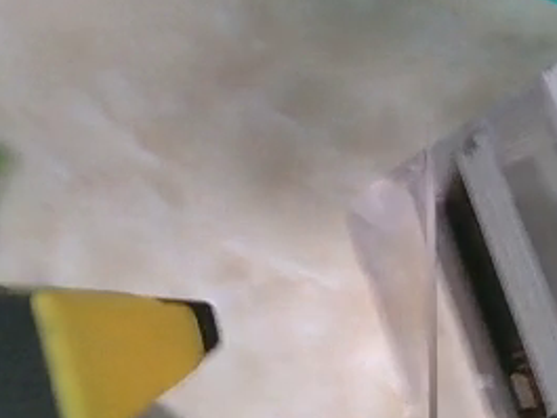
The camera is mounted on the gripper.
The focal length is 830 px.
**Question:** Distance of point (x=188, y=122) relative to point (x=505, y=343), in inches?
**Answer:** roughly 8.9 inches

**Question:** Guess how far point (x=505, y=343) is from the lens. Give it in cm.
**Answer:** Somewhere near 25.3 centimetres.

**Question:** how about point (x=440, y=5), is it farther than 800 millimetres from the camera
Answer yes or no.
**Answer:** no

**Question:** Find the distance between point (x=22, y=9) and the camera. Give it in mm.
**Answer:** 534 millimetres.

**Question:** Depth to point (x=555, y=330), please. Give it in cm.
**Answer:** Roughly 22.9 centimetres.

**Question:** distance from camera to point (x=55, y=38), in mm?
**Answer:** 509 millimetres or so.

